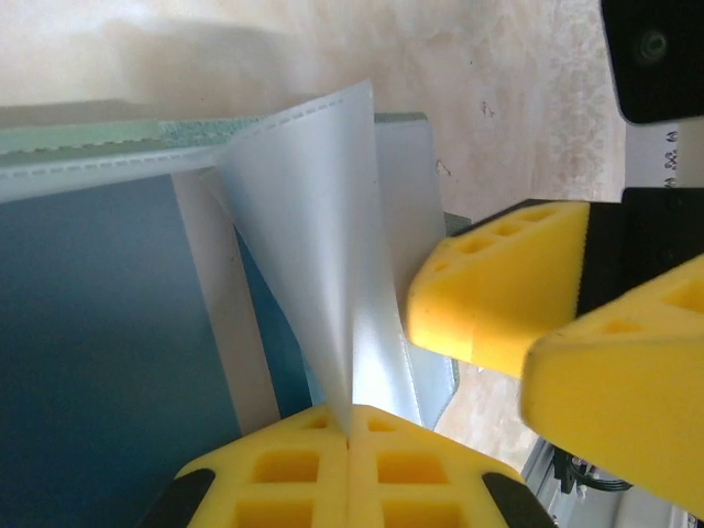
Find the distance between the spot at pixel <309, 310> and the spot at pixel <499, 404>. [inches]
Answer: Best guess: 7.4 in.
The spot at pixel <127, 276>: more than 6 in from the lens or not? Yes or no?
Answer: no
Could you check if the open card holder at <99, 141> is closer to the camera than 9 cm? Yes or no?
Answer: yes
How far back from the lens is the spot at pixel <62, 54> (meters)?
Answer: Somewhere near 0.067 m.
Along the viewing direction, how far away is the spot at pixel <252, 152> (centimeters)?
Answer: The camera is 7.2 cm from the spot at pixel <252, 152>.
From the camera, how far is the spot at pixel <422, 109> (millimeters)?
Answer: 151 mm or so.
